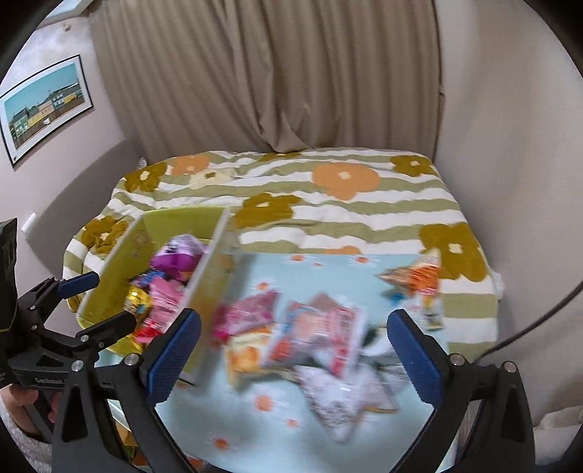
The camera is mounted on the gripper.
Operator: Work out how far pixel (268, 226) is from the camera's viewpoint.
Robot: Approx. 77.3 cm.
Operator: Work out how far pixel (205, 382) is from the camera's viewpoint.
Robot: Approx. 29.1 cm.
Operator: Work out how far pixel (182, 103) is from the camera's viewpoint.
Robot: Approx. 110.5 cm.
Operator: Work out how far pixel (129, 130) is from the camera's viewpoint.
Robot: Approx. 115.6 cm.
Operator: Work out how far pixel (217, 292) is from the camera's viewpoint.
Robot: Approx. 36.0 cm.
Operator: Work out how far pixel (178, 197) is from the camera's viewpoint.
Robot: Approx. 104.0 cm.
